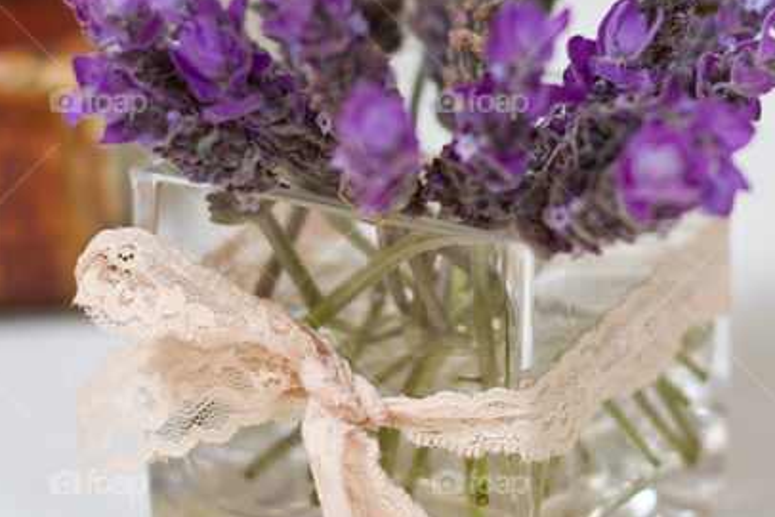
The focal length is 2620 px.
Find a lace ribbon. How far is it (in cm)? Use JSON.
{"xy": [338, 409], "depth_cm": 40.0}
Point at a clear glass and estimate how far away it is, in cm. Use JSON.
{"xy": [438, 344], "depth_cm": 41.1}
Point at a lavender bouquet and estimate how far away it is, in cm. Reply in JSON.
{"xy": [485, 193], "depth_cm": 38.7}
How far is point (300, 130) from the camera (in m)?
0.393
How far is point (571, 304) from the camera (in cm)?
41.4
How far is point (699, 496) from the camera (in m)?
0.454
